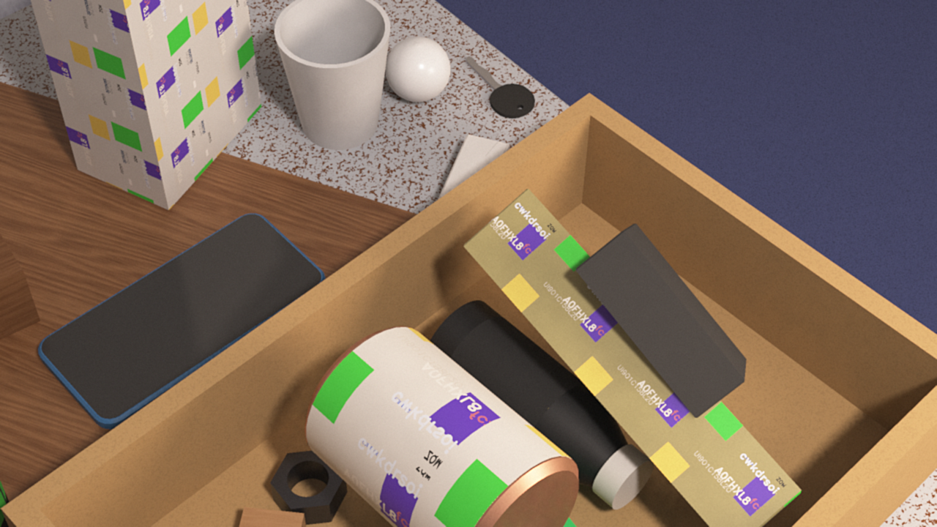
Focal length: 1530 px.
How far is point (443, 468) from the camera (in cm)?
64.7
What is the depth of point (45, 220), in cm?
88.1
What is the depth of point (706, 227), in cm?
81.1
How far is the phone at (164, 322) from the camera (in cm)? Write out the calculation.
True size ~ 14.9 cm
Edge pixels: (67, 391), (285, 237)
Size in pixels = sqrt((285 - 67)**2 + (391 - 237)**2) = 267 px
Distance from the camera = focal length * true size / size in pixels = 1530 * 14.9 / 267 = 85.4 cm
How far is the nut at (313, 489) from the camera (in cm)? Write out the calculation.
True size ~ 3.5 cm
Edge pixels: (277, 469), (340, 504)
Size in pixels = sqrt((340 - 277)**2 + (504 - 469)**2) = 72 px
Distance from the camera = focal length * true size / size in pixels = 1530 * 3.5 / 72 = 74.4 cm
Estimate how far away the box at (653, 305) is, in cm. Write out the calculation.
True size ~ 8.9 cm
Edge pixels: (604, 245), (726, 395)
Size in pixels = sqrt((726 - 604)**2 + (395 - 245)**2) = 193 px
Distance from the camera = focal length * true size / size in pixels = 1530 * 8.9 / 193 = 70.6 cm
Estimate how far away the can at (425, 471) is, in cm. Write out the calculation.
True size ~ 7.2 cm
Edge pixels: (386, 519), (491, 392)
Size in pixels = sqrt((491 - 386)**2 + (519 - 392)**2) = 165 px
Distance from the camera = focal length * true size / size in pixels = 1530 * 7.2 / 165 = 66.8 cm
